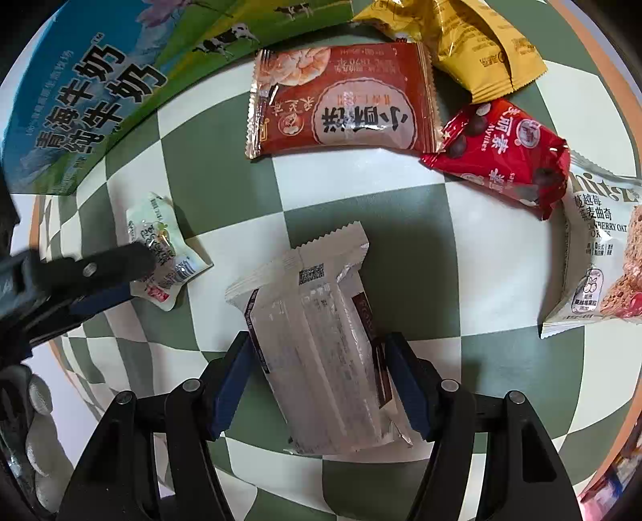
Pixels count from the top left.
### whats closer to the camera the surface at (204, 338) or the surface at (285, 360)
Out of the surface at (204, 338) and the surface at (285, 360), closest to the camera is the surface at (285, 360).

### What's the camera's distance to the silver wafer packet @ (317, 345)?
The distance from the camera to the silver wafer packet @ (317, 345) is 101 mm.

### In this picture, how far from the camera is the surface at (437, 98)?
The surface at (437, 98) appears at a camera distance of 87 mm.

